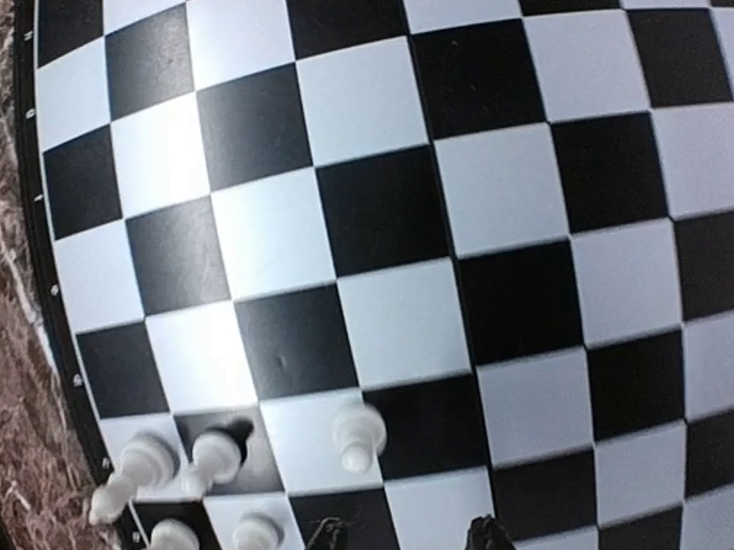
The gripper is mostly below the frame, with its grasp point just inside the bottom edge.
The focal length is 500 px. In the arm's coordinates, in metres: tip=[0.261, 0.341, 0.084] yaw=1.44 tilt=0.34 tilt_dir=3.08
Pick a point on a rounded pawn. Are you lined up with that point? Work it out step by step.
Rounded pawn: pixel (357, 424)
Spot straight below the gripper: (413, 448)
Error right in the picture: about -0.016 m
Error up in the picture: about 0.007 m
Picture right, in the arm's axes = (cos(yaw), sin(yaw)) = (cos(1.44), sin(1.44)) = (0.130, 0.991)
Picture up, in the arm's axes = (-sin(yaw), cos(yaw)) = (-0.991, 0.130)
Move = error right * picture right + error up * picture up = -0.016 * (0.130, 0.991) + 0.007 * (-0.991, 0.130) = (-0.009, -0.015) m
Target = tip + move = (0.261, 0.341) + (-0.009, -0.015) = (0.252, 0.326) m
Distance to move = sqrt((-0.009)^2 + (-0.015)^2) = 0.017 m
Lined up (within 0.02 m)? 0.017 < 0.02, so yes
